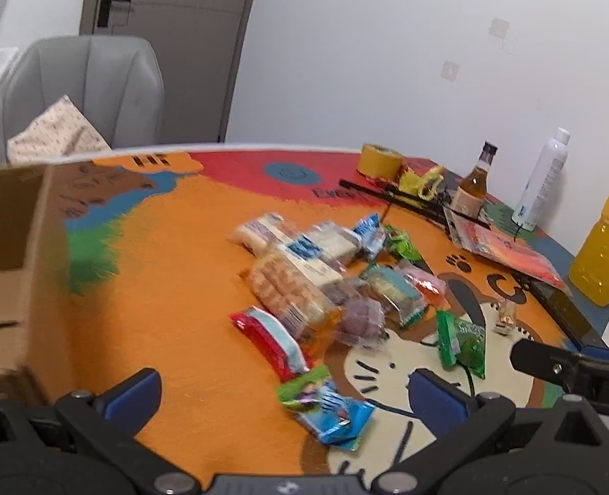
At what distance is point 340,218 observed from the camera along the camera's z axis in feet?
1.669

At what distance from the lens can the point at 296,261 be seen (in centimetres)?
33.9

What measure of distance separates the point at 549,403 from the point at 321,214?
0.358 meters

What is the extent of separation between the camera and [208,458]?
195 millimetres

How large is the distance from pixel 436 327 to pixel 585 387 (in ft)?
0.749

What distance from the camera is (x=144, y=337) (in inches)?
10.24

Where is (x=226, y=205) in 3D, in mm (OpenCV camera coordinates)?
(-96, -52, 462)

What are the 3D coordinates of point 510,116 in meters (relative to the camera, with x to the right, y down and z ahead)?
(0.525, -0.344, 0.833)

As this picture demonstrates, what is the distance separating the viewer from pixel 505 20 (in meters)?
0.775

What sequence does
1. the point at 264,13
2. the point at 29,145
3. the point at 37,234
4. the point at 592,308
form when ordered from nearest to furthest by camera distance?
1. the point at 37,234
2. the point at 592,308
3. the point at 29,145
4. the point at 264,13

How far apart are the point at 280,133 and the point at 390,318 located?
1479 mm

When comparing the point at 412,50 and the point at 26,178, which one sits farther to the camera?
the point at 412,50

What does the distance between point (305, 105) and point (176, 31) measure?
85.4 centimetres

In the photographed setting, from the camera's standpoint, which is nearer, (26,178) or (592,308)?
(26,178)

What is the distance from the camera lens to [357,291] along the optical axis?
0.349 meters

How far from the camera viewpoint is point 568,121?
2.322ft

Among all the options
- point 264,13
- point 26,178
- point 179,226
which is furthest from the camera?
point 264,13

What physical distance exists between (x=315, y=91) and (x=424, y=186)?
0.987m

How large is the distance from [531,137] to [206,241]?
2.712 feet

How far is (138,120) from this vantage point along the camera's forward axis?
0.954 meters

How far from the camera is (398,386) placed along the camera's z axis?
28.2 centimetres

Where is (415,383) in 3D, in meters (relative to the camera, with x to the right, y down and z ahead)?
(0.040, 0.048, 0.128)

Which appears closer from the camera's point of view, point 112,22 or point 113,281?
point 113,281
